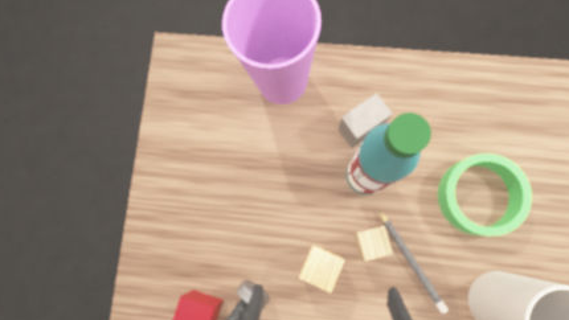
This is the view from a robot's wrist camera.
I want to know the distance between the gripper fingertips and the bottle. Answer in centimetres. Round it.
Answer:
12 cm.
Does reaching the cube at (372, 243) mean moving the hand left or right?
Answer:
Right.
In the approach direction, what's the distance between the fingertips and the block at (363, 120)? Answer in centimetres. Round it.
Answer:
18 cm.
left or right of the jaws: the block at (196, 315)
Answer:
Left.
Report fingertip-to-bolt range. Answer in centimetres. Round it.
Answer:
18 cm.
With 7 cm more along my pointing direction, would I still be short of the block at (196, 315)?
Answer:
Yes.
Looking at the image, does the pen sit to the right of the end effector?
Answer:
Yes.
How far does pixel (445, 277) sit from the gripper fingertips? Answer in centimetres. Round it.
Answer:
22 cm.
